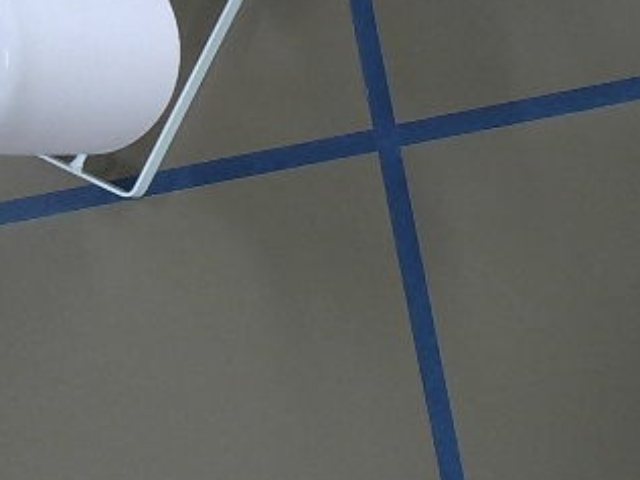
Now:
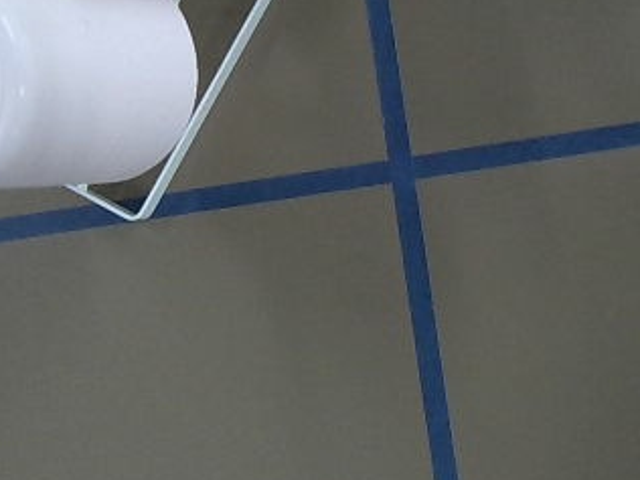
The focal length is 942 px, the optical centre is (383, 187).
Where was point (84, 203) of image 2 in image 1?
[79, 184]
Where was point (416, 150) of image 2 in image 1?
[400, 119]
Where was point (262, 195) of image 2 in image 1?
[252, 170]
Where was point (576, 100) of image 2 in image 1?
[552, 62]
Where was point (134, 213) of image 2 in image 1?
[128, 191]
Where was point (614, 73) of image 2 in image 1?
[588, 35]
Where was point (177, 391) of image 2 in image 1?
[179, 364]
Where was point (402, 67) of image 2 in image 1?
[382, 40]
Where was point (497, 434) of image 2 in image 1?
[491, 391]
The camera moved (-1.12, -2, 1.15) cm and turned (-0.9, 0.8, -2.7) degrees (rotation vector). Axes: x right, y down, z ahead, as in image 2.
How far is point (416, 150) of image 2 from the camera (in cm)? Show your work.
Match in image 1: (400, 119)
Lens distortion: small
Corrected for the turn = (400, 119) rotated by (0.9, -0.8, 2.7) degrees = (390, 105)
Disparity in y = 105 - 150 = -45 px
Pixels from centre = 105 - 187 = -82 px
Depth = (focal length · move down - pixels from centre · move ahead) / disparity = (942 · (-2) - (-82) · 1.15) / (-45) = (-1884 - (-94.3)) / (-45) = -1789.7 / (-45) = 39.8 cm
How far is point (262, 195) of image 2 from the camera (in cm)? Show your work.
Match in image 1: (252, 170)
Lens distortion: small
Corrected for the turn = (252, 170) rotated by (0.9, -0.8, 2.7) degrees = (240, 149)
Disparity in y = 149 - 195 = -46 px
Pixels from centre = 149 - 187 = -38 px
Depth = (focal length · move down - pixels from centre · move ahead) / disparity = (942 · (-2) - (-38) · 1.15) / (-46) = (-1884 - (-43.7)) / (-46) = -1840.3 / (-46) = 40.0 cm
